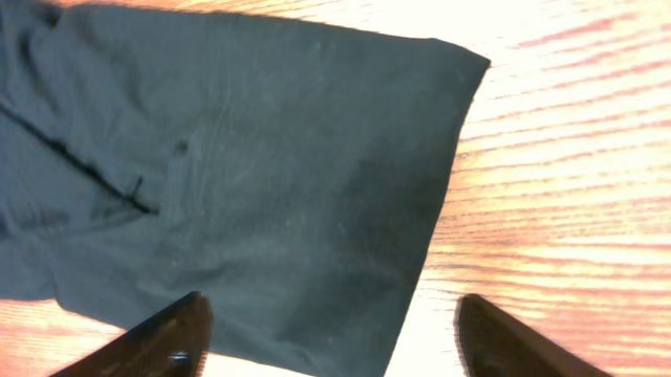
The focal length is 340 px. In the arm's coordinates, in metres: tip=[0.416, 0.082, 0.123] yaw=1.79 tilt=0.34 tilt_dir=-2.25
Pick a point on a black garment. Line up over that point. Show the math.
Black garment: pixel (229, 141)
Where the gripper would land: (377, 209)
Offset right in the picture: about -0.105 m
Offset up in the picture: about 0.043 m
Picture right, in the arm's axes = (cos(yaw), sin(yaw)) = (cos(1.79), sin(1.79)) = (-0.217, 0.976)
Picture up, in the arm's axes = (-sin(yaw), cos(yaw)) = (-0.976, -0.217)
Move = offset right * picture right + offset up * picture up = -0.105 * (-0.217, 0.976) + 0.043 * (-0.976, -0.217) = (-0.019, -0.112) m
New position = tip + move = (0.416, 0.082) + (-0.019, -0.112) = (0.397, -0.030) m
Distance to move = sqrt((-0.019)^2 + (-0.112)^2) = 0.114 m
Lined up to begin with (within 0.02 m)? 0.114 >= 0.02, so no
